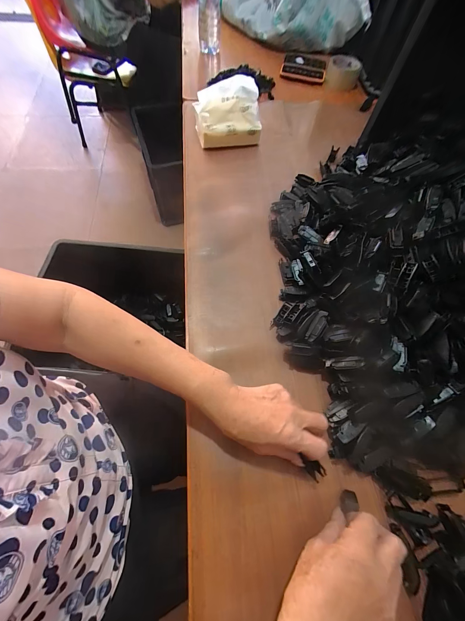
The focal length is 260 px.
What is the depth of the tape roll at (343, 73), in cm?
77.6
